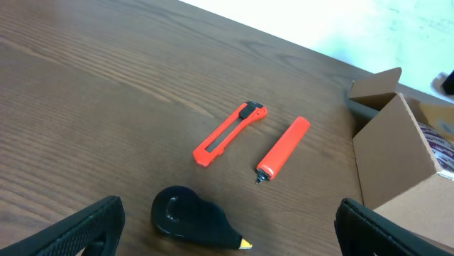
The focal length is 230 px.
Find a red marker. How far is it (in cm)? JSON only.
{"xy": [272, 163], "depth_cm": 25.6}
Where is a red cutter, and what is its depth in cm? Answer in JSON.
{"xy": [251, 111], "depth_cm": 32.6}
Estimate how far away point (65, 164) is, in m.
0.221
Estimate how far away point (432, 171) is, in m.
0.214
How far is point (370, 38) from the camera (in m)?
0.538
